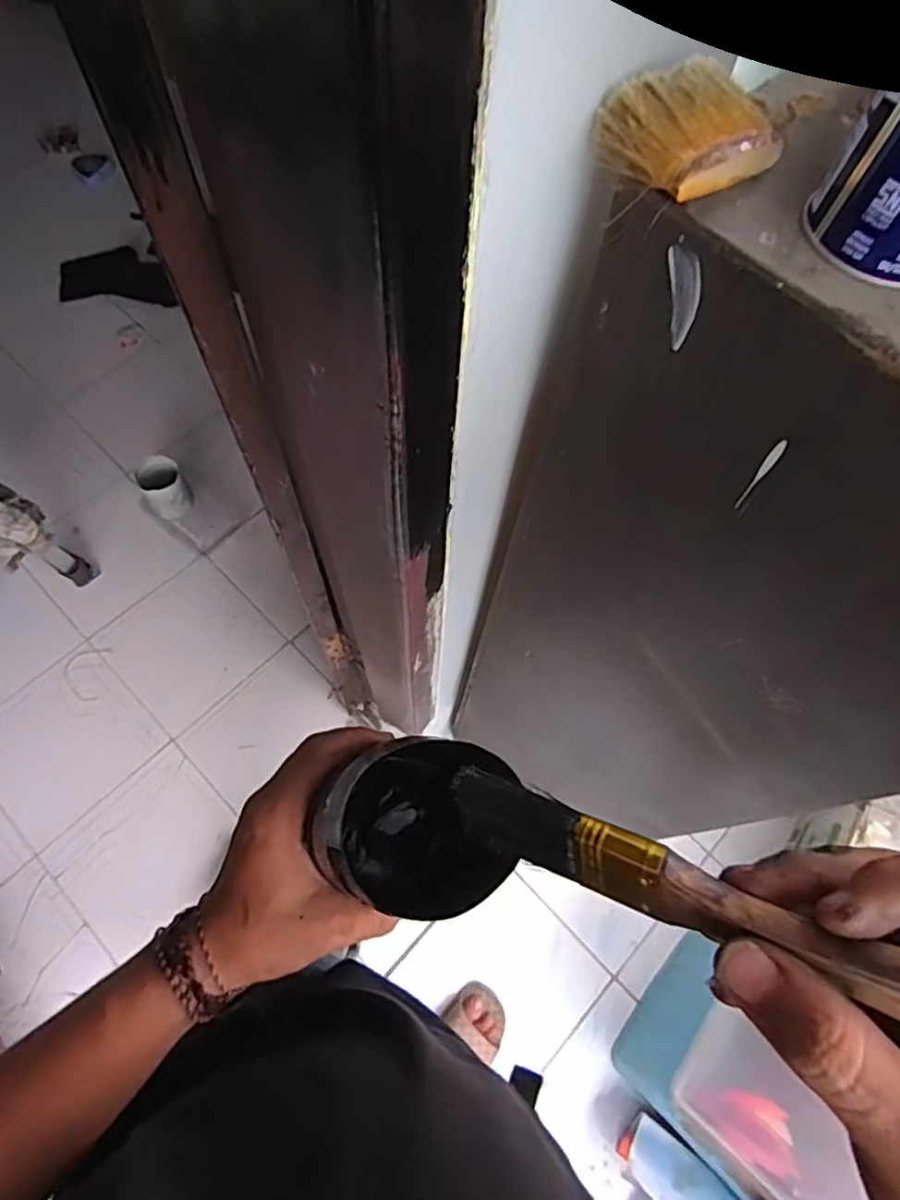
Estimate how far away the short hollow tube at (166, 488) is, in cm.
134.2
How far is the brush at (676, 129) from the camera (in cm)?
29.0
